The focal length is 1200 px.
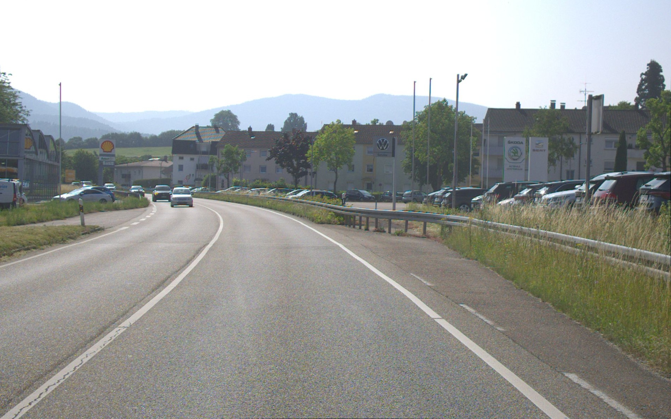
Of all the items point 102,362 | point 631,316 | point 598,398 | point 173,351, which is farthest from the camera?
point 631,316

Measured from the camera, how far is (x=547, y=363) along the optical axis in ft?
35.5

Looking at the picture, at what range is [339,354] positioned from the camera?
37.0ft

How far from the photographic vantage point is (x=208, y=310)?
15.2 meters

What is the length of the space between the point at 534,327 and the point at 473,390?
4.82 meters

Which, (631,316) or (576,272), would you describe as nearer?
(631,316)

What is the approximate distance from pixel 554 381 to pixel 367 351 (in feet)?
7.58

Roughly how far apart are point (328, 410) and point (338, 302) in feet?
26.6

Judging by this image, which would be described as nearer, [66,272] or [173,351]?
[173,351]

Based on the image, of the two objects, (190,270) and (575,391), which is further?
(190,270)

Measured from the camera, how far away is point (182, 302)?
16.1m

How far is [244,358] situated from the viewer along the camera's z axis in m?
10.8

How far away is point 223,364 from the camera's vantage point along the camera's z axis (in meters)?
10.5

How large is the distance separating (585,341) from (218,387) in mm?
4935

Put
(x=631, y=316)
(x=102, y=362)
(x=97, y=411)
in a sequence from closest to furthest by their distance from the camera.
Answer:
(x=97, y=411), (x=102, y=362), (x=631, y=316)

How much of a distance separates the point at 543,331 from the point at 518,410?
204 inches

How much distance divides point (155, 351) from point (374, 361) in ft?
6.95

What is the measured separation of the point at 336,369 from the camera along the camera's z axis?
1032cm

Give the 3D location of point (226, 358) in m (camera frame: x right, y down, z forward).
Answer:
(-0.97, 1.39, 10.87)

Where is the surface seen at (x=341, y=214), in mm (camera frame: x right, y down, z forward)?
(344, 405, 52551)

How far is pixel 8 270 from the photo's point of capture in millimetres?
23010

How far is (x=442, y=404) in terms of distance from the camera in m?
8.66

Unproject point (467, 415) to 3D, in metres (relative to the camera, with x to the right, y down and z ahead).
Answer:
(0.93, 1.45, 8.34)
